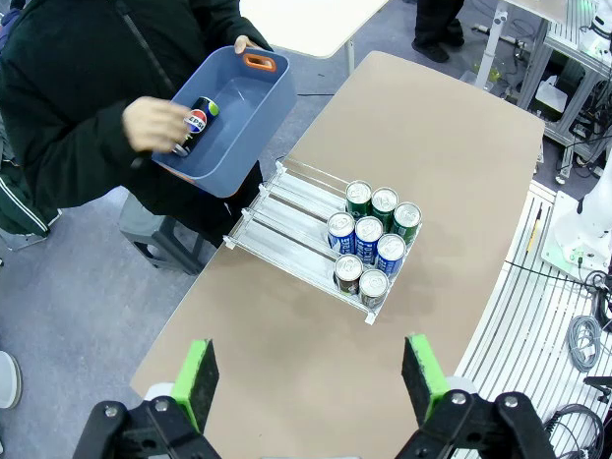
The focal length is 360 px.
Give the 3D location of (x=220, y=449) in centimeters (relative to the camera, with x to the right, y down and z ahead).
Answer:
(-18.2, 46.5, 63.2)

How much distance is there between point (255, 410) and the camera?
66.2 centimetres

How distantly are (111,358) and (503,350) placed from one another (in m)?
1.814

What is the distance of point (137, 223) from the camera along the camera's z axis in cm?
145.0

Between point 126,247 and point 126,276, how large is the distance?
0.606ft

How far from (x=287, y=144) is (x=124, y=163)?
5.136ft

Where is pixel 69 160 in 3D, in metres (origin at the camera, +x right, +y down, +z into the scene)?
(-0.427, -0.125, 0.531)

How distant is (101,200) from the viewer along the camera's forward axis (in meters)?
2.063

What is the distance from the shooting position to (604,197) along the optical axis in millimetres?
607

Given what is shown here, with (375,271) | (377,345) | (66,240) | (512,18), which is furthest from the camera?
(512,18)

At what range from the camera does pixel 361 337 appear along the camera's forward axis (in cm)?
69.8

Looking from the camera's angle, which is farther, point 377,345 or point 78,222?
point 78,222

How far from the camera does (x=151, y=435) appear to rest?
0.080 m

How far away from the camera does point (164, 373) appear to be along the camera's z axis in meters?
0.711

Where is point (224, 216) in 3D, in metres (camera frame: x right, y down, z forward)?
(-0.257, -0.041, 1.099)

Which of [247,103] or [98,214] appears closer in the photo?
[247,103]

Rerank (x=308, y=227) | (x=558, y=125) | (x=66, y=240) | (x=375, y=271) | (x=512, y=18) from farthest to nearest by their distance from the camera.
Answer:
(x=512, y=18)
(x=66, y=240)
(x=558, y=125)
(x=308, y=227)
(x=375, y=271)

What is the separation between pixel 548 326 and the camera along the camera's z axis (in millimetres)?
755

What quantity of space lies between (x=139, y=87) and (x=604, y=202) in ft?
3.437

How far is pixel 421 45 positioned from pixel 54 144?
7.767 ft

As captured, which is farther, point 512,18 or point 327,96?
point 512,18

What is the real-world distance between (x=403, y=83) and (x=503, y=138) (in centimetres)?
32.9

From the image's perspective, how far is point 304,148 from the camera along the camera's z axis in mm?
900
